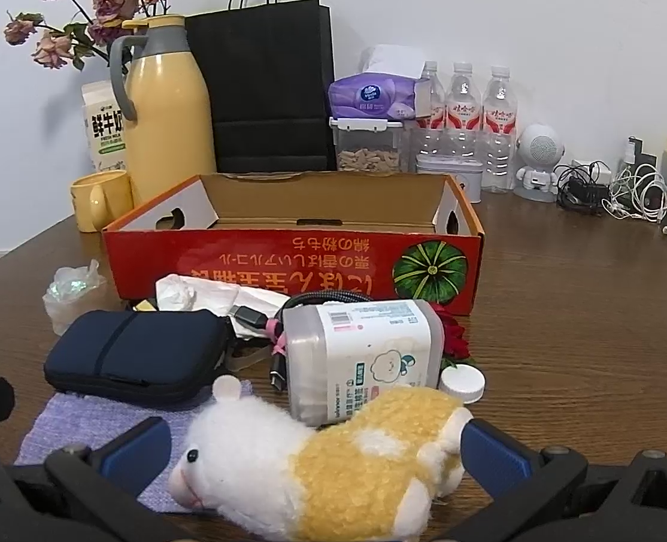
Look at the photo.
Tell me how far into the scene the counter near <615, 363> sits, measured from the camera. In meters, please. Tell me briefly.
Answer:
The camera sees the counter near <615, 363> at a depth of 0.292 meters.
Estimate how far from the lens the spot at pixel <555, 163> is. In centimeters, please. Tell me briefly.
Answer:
The spot at pixel <555, 163> lies at roughly 70.3 centimeters from the camera.
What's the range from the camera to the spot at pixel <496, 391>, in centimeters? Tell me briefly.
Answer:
The depth of the spot at pixel <496, 391> is 27.1 centimeters.
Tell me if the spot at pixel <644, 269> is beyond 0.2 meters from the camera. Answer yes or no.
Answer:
Yes
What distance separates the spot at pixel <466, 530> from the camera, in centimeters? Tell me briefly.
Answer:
The spot at pixel <466, 530> is at a depth of 5.9 centimeters.
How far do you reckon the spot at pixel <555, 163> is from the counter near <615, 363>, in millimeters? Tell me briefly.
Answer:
The straight-line distance between the spot at pixel <555, 163> and the counter near <615, 363> is 517 millimeters.
